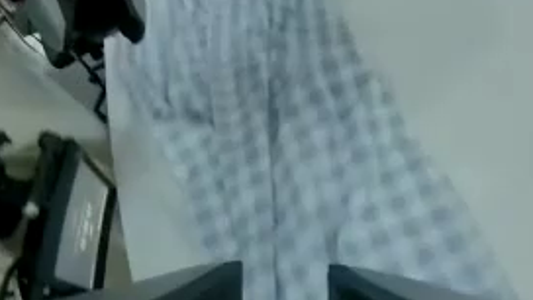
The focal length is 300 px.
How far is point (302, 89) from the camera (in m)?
0.285
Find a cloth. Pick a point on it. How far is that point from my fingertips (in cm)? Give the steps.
Where the fingertips would meet: pixel (267, 262), depth ≈ 10.7 cm
Cloth: pixel (296, 161), depth ≈ 24.9 cm
Ahead = object depth − fingertip depth = 24.9 − 10.7 = 14.2 cm
Right of the fingertips ≈ 1.6 cm
Down from the fingertips ≈ -2.1 cm
Distance = √(ahead² + right² + down²) = √(14.2² + 1.6² + (-2.1)²) = 14.4 cm
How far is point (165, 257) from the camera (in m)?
0.226
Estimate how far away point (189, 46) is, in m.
0.375
